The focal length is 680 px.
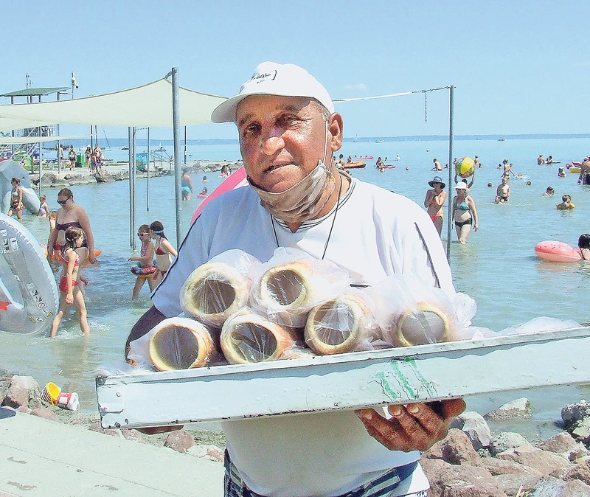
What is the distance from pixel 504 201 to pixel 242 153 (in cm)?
2740

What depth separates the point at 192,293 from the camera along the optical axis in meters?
1.61

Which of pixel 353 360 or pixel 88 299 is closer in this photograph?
pixel 353 360

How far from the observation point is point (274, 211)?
186cm

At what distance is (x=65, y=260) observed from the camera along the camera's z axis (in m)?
8.47

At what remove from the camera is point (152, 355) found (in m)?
1.55

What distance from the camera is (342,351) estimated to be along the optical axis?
4.90 feet

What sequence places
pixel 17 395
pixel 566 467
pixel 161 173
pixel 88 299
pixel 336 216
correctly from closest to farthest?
pixel 336 216, pixel 566 467, pixel 17 395, pixel 88 299, pixel 161 173

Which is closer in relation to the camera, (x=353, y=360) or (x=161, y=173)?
(x=353, y=360)

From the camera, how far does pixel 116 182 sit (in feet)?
140

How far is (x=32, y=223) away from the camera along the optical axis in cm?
2022

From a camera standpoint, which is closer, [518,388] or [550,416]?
[518,388]

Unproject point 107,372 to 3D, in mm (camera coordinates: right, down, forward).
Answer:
(-423, 278, 1521)

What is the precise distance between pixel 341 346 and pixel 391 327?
0.12m

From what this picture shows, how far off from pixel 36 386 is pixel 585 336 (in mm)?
5699

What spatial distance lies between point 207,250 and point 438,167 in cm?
4969

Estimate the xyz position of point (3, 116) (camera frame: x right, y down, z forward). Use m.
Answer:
(-4.52, -2.05, 10.46)

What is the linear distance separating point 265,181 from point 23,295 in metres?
4.97

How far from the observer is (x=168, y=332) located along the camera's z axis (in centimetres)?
157

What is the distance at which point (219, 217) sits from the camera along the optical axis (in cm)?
200

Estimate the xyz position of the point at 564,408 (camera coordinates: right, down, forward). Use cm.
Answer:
(234, 139, 587)

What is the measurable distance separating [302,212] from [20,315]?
5028 mm

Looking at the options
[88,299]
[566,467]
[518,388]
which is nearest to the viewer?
[518,388]
